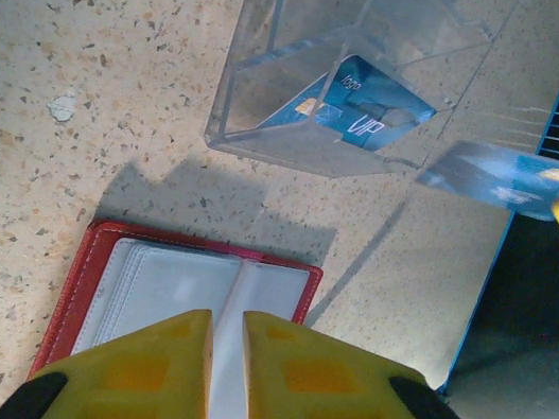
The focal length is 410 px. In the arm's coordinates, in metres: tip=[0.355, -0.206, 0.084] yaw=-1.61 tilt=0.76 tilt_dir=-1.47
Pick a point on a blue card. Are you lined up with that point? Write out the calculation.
Blue card: at (366, 106)
Going straight down, the gripper lands at: (93, 229)
Offset right in the image: about 0.111 m
Offset up in the image: about 0.031 m
Image right, in the arm's axes = (cos(yaw), sin(yaw)) = (cos(-1.61), sin(-1.61)) = (-0.039, -0.999)
Image up, in the arm's axes = (-sin(yaw), cos(yaw)) = (0.999, -0.039)
Move = offset right * image right + offset up * image up = 0.111 * (-0.039, -0.999) + 0.031 * (0.999, -0.039) = (0.027, -0.112) m
Goal = tip + move = (0.355, -0.206) + (0.027, -0.112) = (0.382, -0.318) m
Distance to move = sqrt(0.027^2 + (-0.112)^2) = 0.115 m
Lined up (within 0.02 m)? 0.115 >= 0.02, so no
